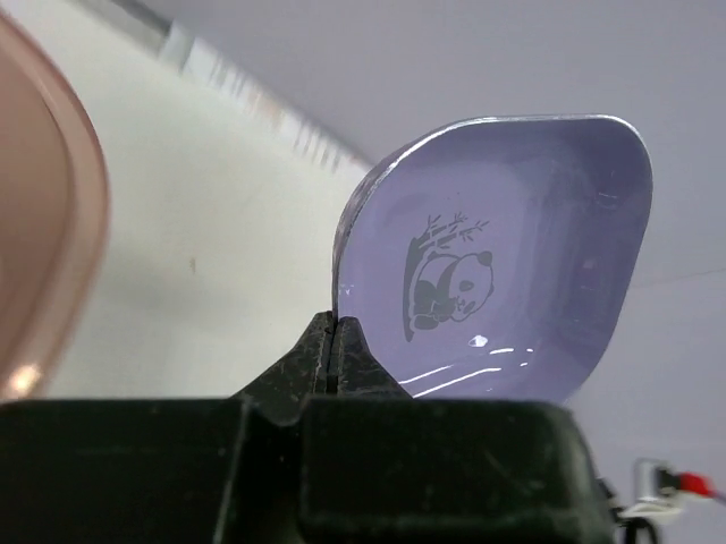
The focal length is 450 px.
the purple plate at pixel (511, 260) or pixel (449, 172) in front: Pixel (449, 172)
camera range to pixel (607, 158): 175 millimetres
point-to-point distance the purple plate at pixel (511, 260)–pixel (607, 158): 57 millimetres
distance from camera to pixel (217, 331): 371 millimetres
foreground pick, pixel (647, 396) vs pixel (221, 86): Pixel (221, 86)
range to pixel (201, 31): 428 millimetres
